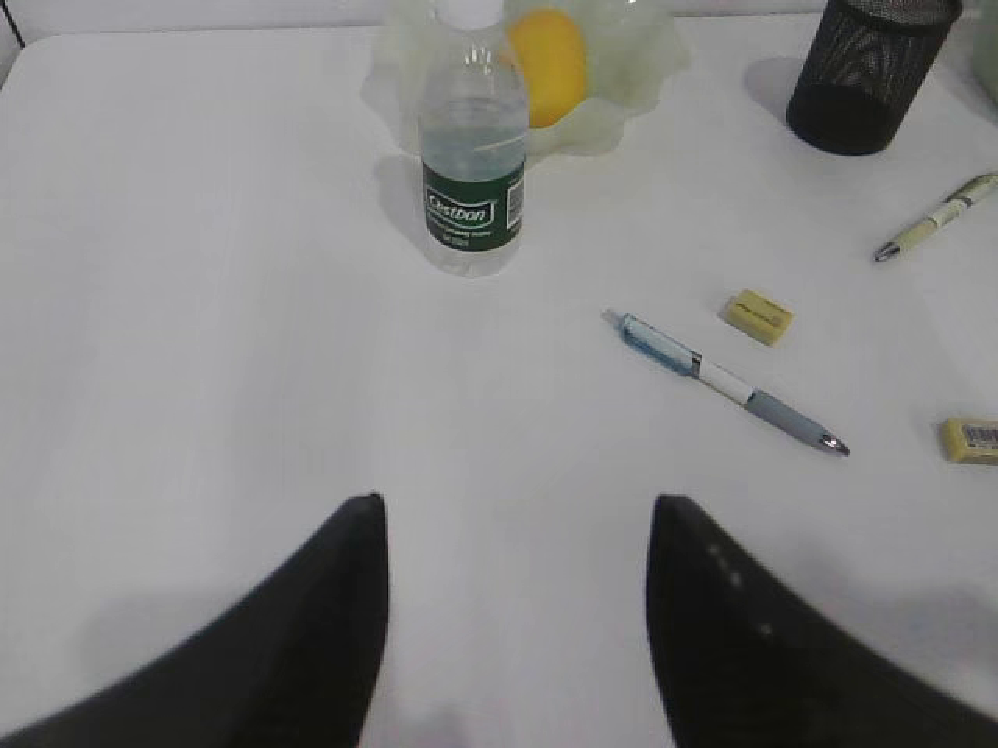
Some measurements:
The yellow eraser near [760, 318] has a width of 2.4 cm.
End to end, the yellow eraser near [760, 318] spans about 3.5 cm.
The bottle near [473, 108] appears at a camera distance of 38.5 cm.
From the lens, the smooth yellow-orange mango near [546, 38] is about 53.4 cm away.
